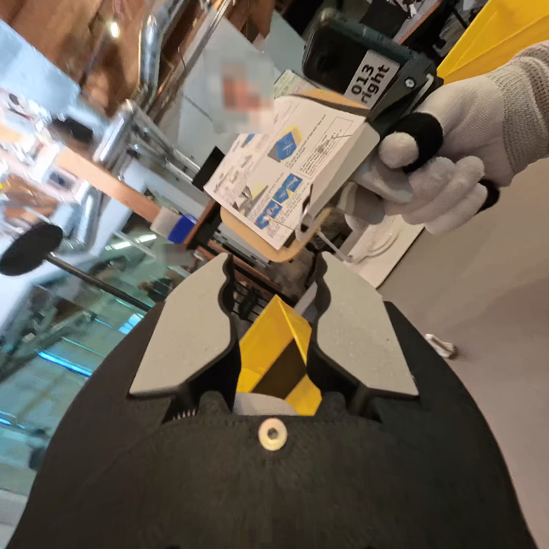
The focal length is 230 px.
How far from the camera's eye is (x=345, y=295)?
94mm

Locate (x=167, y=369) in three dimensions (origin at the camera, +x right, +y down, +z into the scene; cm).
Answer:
(-3.1, 2.7, 6.6)

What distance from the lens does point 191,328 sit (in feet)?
0.258

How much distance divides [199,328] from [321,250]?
80.82 inches

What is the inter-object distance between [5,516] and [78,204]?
4244mm

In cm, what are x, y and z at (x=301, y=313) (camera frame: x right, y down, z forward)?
(7.3, 10.3, 61.5)

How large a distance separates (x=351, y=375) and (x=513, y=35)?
55.3cm

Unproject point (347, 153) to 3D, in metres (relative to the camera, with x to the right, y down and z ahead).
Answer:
(0.044, -0.073, 0.139)

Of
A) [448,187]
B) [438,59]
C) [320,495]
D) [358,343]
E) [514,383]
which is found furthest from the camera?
[438,59]

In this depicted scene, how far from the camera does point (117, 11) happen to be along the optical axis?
6.838ft

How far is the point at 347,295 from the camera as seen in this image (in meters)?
0.094

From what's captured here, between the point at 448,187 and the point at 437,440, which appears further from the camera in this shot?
the point at 448,187

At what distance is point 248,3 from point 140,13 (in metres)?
3.121

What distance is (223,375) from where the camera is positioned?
0.231 ft

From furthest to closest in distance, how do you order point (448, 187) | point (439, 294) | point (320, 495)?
point (439, 294), point (448, 187), point (320, 495)

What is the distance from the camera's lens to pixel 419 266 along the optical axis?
373 millimetres

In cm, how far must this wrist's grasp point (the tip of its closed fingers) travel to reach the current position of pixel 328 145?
38.8

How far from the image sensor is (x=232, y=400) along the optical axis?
0.335ft

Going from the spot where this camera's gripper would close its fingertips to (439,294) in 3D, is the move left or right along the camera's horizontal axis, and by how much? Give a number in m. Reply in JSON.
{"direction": "right", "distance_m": 0.227}

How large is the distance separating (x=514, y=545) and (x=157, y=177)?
4.282 m

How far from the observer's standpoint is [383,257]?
45.5cm

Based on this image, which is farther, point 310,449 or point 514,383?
point 514,383

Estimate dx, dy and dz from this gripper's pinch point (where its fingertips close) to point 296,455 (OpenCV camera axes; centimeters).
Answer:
(0.4, 4.7, -9.7)

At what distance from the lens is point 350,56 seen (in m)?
0.189

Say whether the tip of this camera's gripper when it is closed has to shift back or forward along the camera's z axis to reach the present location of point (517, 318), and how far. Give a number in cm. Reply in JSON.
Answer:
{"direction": "forward", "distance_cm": 9.0}

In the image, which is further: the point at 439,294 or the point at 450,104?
the point at 439,294

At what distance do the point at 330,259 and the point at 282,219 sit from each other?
34.4 centimetres
